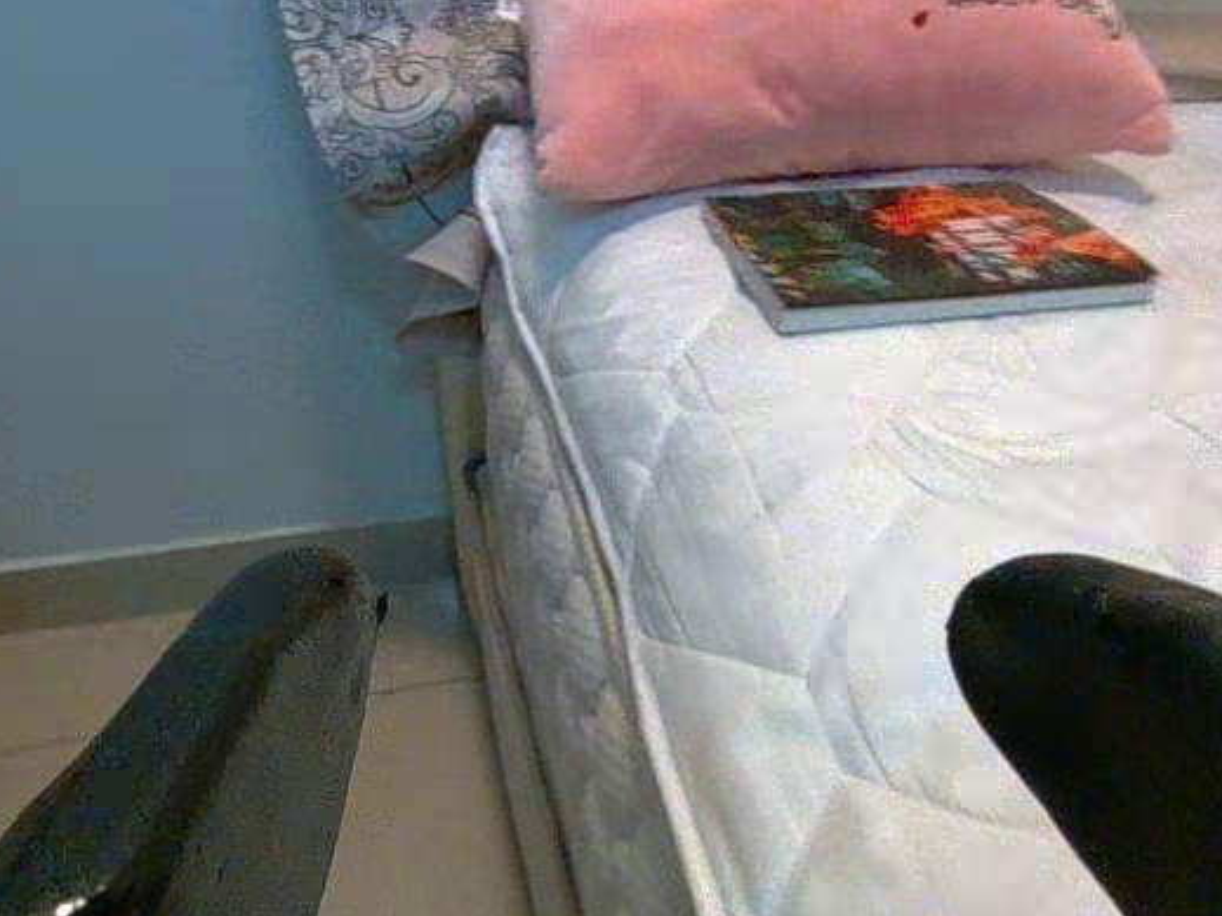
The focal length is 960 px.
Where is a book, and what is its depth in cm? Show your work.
Location: (926, 248)
Endpoints: (730, 265), (1108, 232)
Apparent size = √((1108 - 730)² + (265 - 232)²) = 379 px
Real size ≈ 20.9 cm
Depth = focal length · real size / apparent size = 960 · 20.9 / 379 = 52.9 cm
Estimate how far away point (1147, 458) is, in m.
0.373
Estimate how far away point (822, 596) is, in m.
0.321
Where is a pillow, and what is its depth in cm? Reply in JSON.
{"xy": [811, 48], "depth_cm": 54.6}
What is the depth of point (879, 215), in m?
0.537
